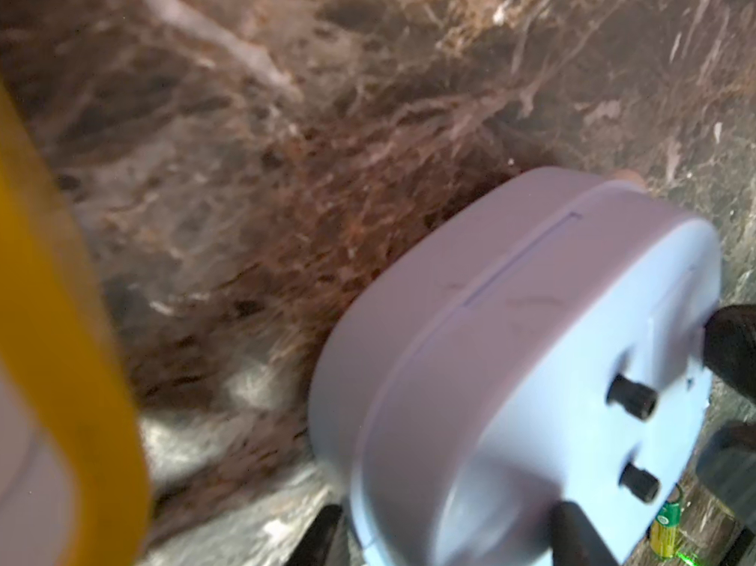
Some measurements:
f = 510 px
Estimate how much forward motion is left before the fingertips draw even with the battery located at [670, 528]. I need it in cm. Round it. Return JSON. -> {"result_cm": 12}
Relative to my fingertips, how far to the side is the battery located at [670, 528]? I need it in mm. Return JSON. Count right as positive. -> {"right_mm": 123}
